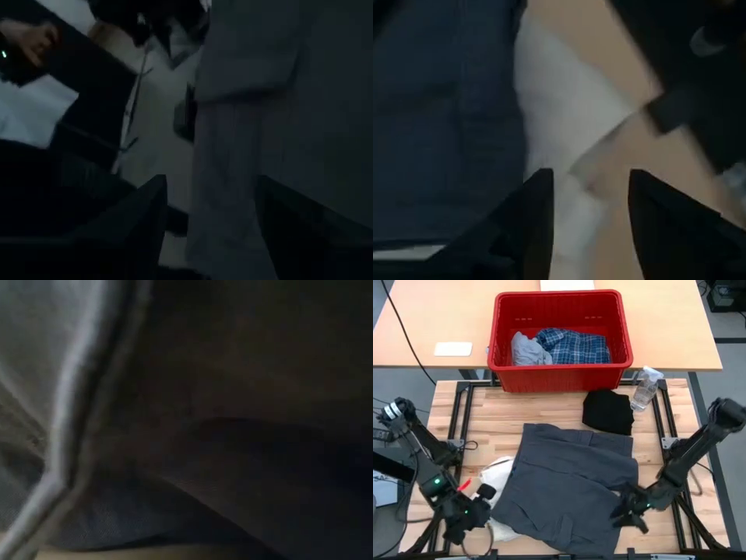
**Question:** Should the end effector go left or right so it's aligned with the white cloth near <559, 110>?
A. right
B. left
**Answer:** B

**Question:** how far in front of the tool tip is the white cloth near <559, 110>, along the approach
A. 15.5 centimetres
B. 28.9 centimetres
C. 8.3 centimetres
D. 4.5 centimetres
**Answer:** A

